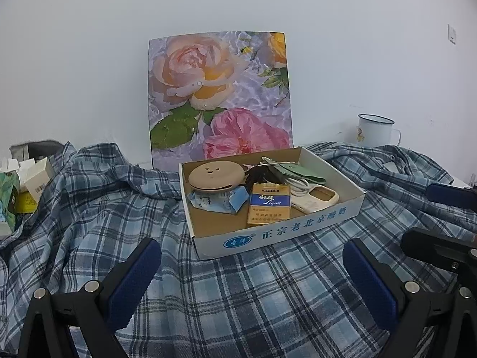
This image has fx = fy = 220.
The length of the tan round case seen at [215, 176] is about 8.5 cm.
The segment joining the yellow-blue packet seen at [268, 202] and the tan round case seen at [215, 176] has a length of 8.7 cm.
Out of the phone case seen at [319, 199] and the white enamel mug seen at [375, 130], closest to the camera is the phone case.
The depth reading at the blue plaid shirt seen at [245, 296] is 19.1 cm.
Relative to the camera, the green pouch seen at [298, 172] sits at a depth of 34.7 cm.
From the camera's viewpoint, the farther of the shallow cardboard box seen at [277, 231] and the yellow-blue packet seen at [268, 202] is the yellow-blue packet.
